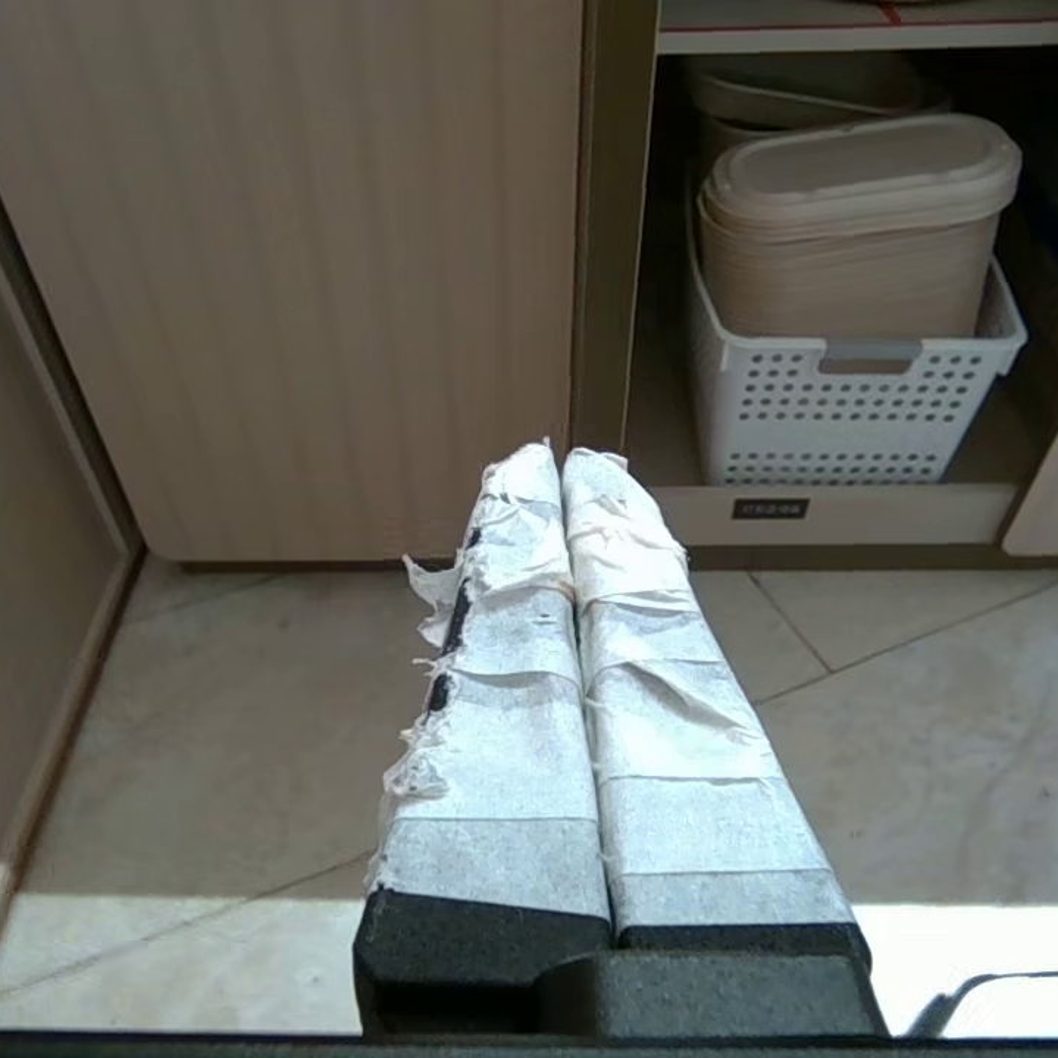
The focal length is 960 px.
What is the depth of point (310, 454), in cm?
86.3
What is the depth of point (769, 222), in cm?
75.7
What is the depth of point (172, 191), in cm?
67.8
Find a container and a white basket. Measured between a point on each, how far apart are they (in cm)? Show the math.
Container: pixel (847, 210), depth ≈ 74.2 cm
White basket: pixel (826, 413), depth ≈ 85.8 cm
Gap in the image plane ≈ 14.5 cm
Depth gap = 85.8 - 74.2 = 11.6 cm
Total distance = √(gap in the image plane² + depth gap²) = √(14.5² + 11.6²) = 18.6 cm
